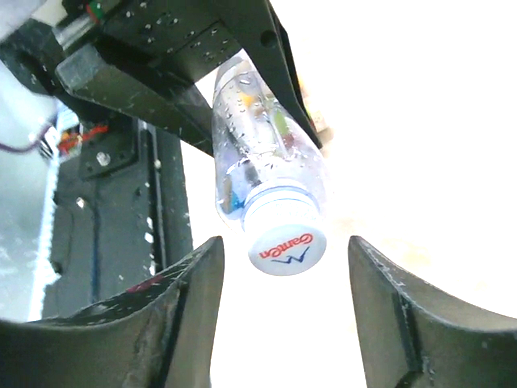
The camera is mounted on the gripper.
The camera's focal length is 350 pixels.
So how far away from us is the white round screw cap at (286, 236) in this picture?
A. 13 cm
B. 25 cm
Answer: A
